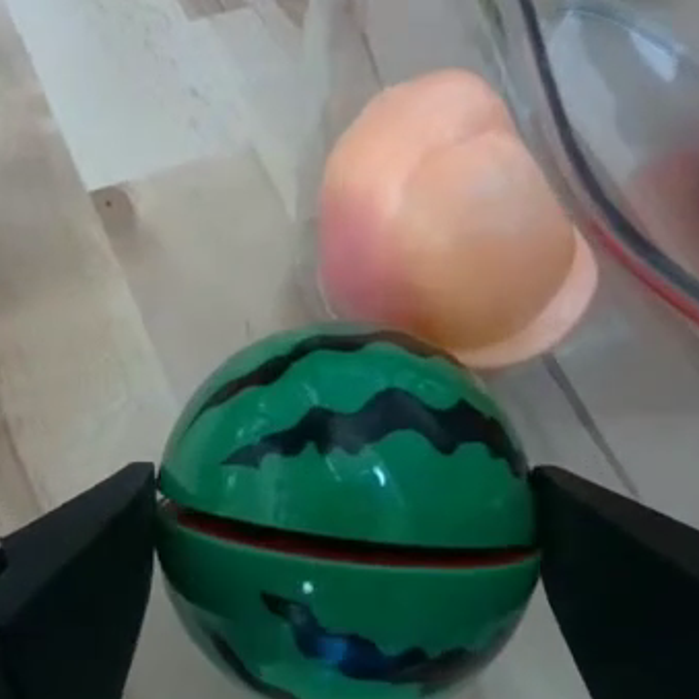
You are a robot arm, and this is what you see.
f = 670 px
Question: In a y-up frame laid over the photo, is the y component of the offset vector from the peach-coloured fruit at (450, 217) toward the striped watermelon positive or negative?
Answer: Negative

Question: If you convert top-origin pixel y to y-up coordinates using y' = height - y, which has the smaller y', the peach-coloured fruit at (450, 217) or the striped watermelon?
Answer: The striped watermelon

